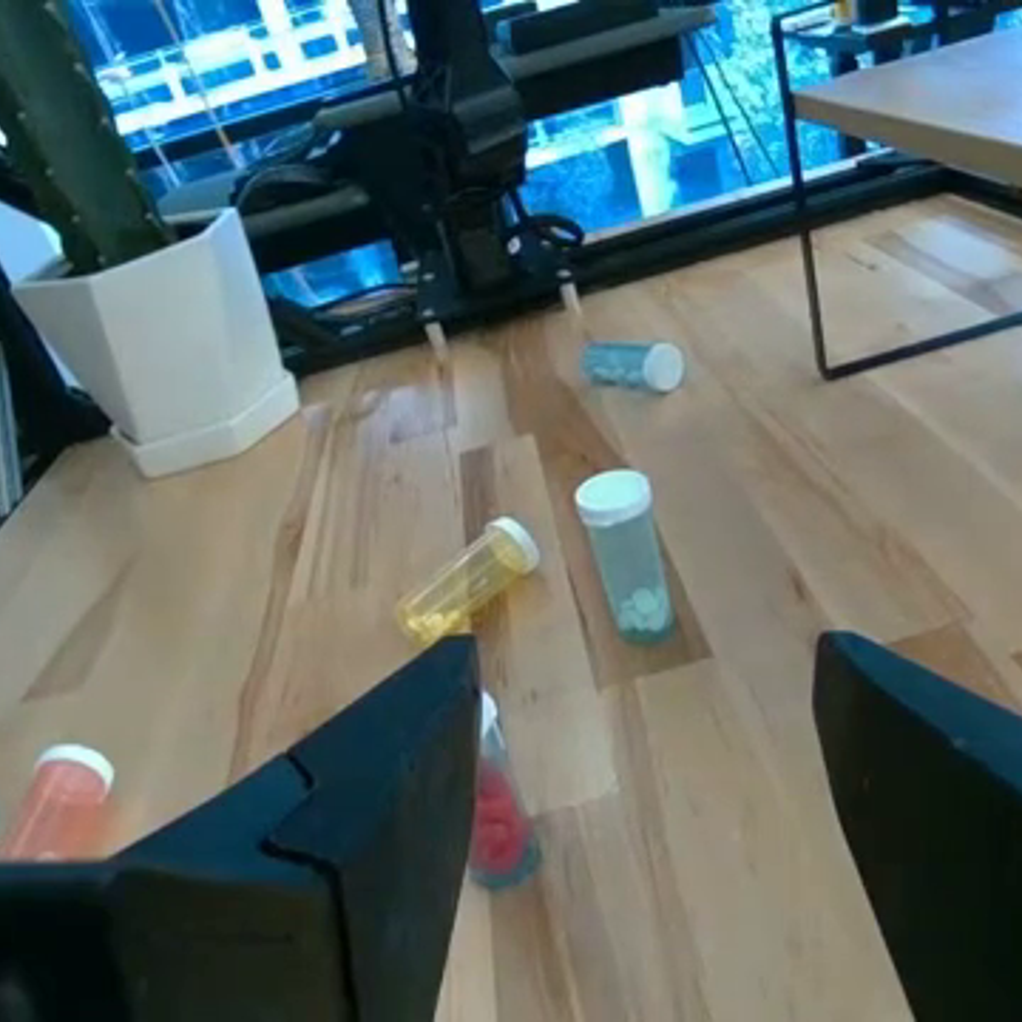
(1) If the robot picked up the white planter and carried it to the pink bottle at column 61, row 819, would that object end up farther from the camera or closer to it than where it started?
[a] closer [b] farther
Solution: [a] closer
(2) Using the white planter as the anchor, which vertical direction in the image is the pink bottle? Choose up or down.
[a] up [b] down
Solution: [b] down
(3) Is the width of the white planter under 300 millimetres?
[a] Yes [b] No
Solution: [a] Yes
